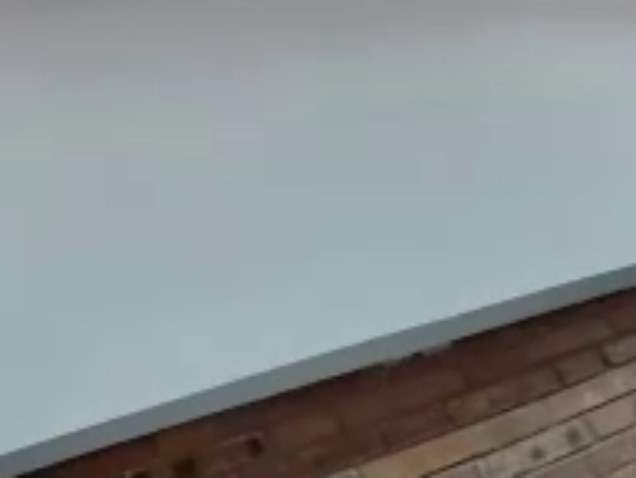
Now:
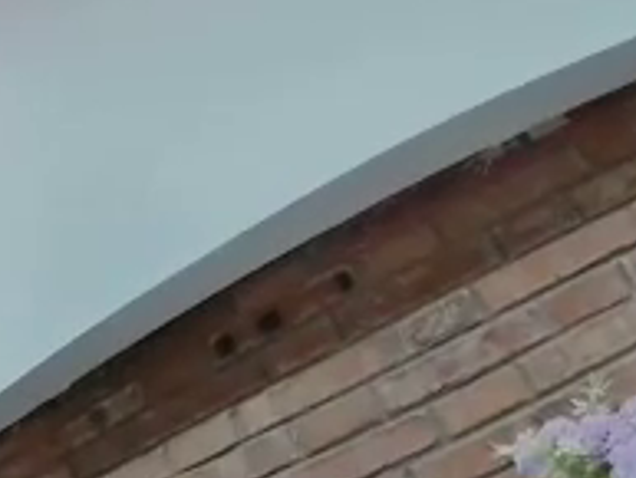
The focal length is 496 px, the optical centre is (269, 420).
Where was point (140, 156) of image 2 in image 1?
[98, 295]
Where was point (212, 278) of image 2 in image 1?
[144, 425]
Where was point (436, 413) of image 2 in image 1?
out of view
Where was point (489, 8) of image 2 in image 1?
[415, 248]
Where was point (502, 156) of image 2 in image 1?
[398, 366]
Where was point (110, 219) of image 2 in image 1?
[59, 347]
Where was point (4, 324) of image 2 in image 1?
out of view
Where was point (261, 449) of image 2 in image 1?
out of view
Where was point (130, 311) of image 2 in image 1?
[64, 439]
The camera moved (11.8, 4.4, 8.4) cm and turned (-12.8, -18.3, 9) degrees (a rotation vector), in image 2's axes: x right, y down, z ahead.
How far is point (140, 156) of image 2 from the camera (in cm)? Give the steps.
In image 1: (98, 295)
Lens distortion: too large to triangulate
Estimated depth ≈ 66.2 cm
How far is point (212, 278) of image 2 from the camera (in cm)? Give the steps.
In image 1: (144, 425)
Lens distortion: small
Corrected for the turn = (144, 425) rotated by (12.8, 18.3, -9) degrees = (298, 321)
Disparity in x = 298 − 212 = 86 px
Pixels from centre = 298 − 269 = 29 px
Depth = (focal length × move right − pixels from centre × move ahead) / disparity = (496 × 11.8 − 29 × 8.4) / 86 = (5852.8 − 243.6) / 86 = 5609.2 / 86 = 65.2 cm
